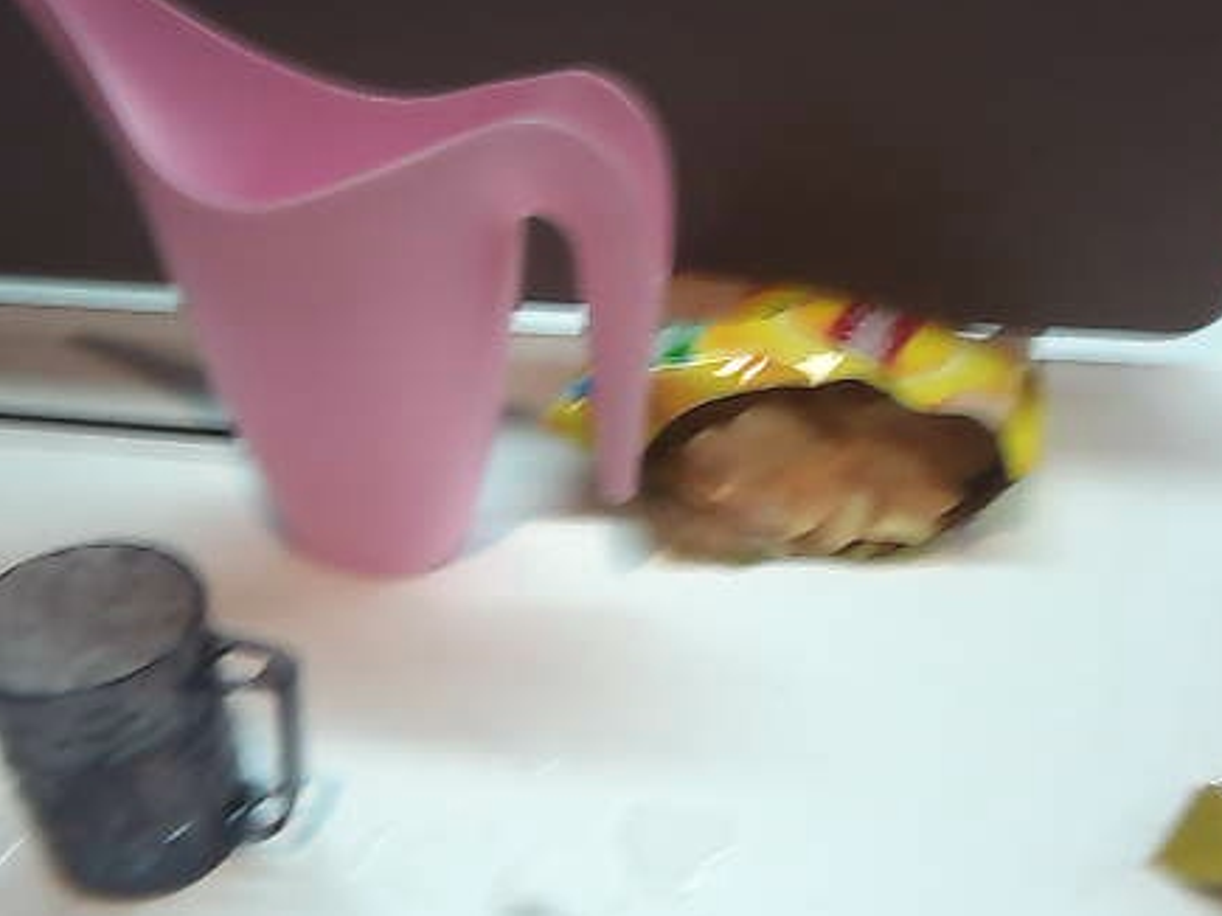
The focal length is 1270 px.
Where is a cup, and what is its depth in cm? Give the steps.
Position in the image: (102, 675)
Endpoints: (68, 549), (222, 858)
Apparent size = sqrt((222 - 68)^2 + (858 - 549)^2) = 345 px
Actual size: about 11.7 cm
Distance from the camera = focal length * actual size / apparent size = 1270 * 11.7 / 345 = 43.1 cm
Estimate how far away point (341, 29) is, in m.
0.63
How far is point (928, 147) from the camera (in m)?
0.61
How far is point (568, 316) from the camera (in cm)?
74.0
